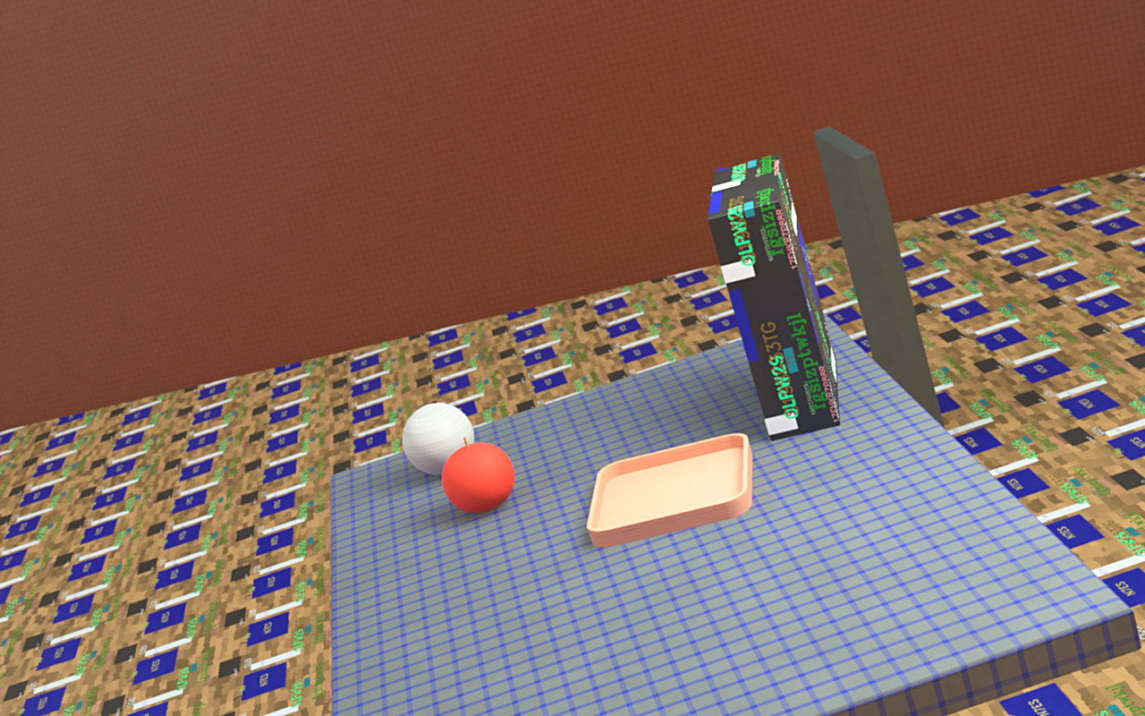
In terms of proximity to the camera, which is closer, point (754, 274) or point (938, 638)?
point (938, 638)

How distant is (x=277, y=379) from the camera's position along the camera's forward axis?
4.613 meters

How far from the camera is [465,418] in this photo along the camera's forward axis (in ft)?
5.545

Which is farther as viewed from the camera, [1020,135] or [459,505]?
[1020,135]

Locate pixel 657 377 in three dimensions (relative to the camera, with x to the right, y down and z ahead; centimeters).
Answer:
(8.3, 1.9, 178.0)

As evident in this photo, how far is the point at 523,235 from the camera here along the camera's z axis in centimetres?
446.2

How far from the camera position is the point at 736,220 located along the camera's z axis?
58.18 inches

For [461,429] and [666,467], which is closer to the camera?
[666,467]

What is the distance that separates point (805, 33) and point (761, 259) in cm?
277.7

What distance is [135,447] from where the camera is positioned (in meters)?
4.423

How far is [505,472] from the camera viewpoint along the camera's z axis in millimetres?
1566

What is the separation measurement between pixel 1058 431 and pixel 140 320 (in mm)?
2634

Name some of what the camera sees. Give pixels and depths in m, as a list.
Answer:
- tray (672, 490): 1.498 m

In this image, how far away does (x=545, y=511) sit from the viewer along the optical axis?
1546mm

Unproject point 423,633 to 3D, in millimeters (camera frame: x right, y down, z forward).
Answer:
(-114, 210, 1392)

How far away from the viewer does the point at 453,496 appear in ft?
5.136

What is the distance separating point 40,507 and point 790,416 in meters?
3.023

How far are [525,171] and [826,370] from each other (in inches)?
115.22
